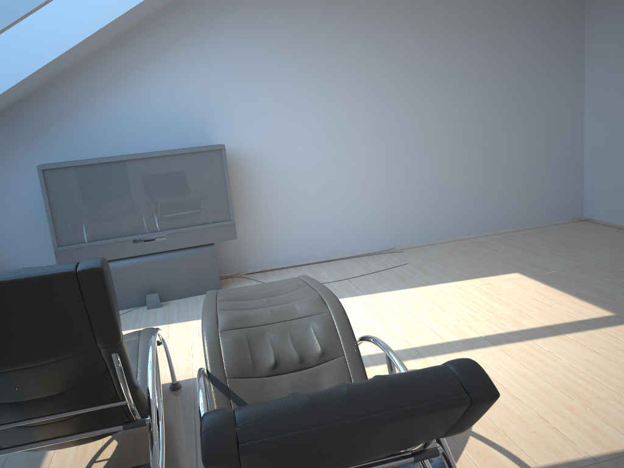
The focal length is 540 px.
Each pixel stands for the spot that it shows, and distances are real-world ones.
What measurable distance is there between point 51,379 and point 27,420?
24 centimetres

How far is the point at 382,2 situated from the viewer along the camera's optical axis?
5776 millimetres

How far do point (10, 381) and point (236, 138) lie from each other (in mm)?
4138

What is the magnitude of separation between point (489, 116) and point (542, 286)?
2460 millimetres

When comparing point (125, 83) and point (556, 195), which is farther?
point (556, 195)

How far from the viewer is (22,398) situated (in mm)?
1958

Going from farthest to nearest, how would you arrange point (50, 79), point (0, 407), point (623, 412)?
1. point (50, 79)
2. point (623, 412)
3. point (0, 407)

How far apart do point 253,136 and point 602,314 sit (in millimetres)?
3647

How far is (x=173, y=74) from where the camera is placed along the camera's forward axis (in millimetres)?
5428

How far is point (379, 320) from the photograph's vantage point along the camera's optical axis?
4.27 meters

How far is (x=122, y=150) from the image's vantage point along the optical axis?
5450 millimetres

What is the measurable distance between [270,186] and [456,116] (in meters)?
2.29

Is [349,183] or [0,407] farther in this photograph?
[349,183]

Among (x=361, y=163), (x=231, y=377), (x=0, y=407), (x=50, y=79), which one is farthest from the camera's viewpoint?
(x=361, y=163)

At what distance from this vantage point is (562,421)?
2726 millimetres

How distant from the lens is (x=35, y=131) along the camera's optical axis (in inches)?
206

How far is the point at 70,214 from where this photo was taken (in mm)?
4957

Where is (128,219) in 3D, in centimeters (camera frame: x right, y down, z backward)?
(-174, -14, -512)

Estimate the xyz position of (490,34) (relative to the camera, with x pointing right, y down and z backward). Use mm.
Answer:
(2018, -2260, -6119)

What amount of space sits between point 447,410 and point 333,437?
0.95ft

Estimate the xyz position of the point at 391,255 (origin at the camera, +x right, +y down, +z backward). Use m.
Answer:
(0.91, 0.24, -6.17)

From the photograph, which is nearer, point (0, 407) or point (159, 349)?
point (0, 407)

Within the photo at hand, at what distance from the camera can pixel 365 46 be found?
582cm
